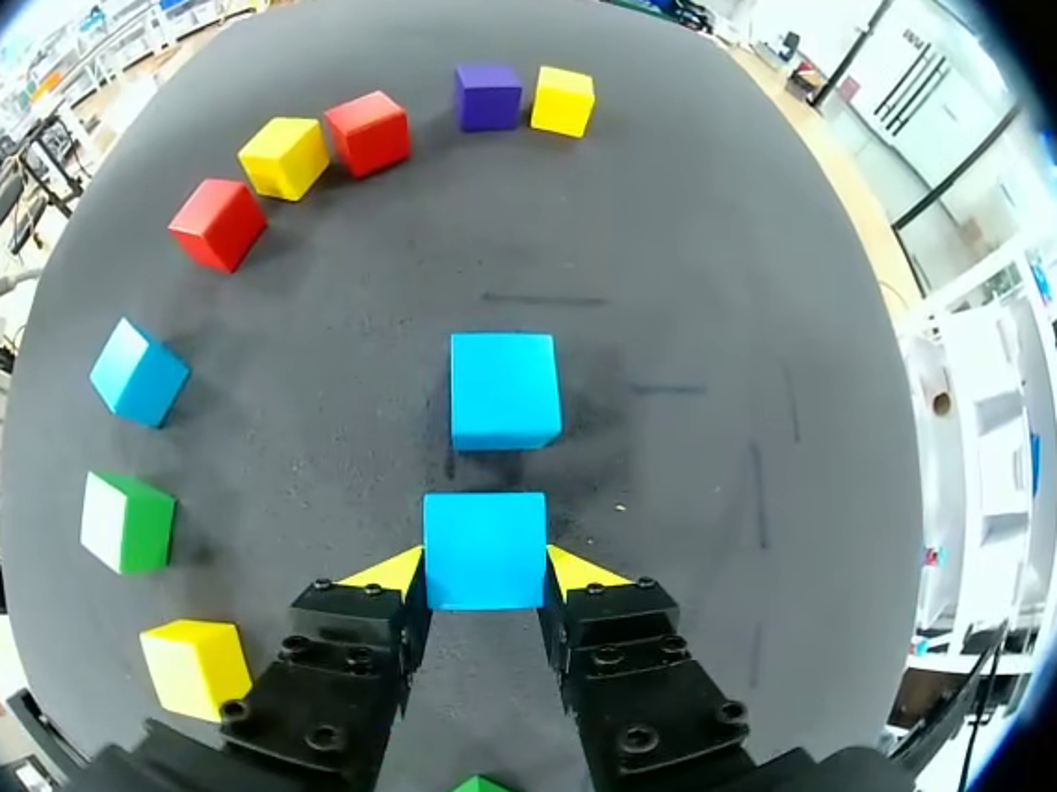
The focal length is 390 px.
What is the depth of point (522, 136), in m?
0.176
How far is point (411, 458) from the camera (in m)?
0.130
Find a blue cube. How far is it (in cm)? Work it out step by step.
Position in the image: (483, 551)
Endpoints: (424, 552), (547, 552)
Span in the image = 547 - 424 = 123 px
Real span: about 3.0 cm
Distance from the camera = focal length * real span / span in the image = 390 * 3.0 / 123 = 9.5 cm
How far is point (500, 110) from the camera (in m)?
0.163
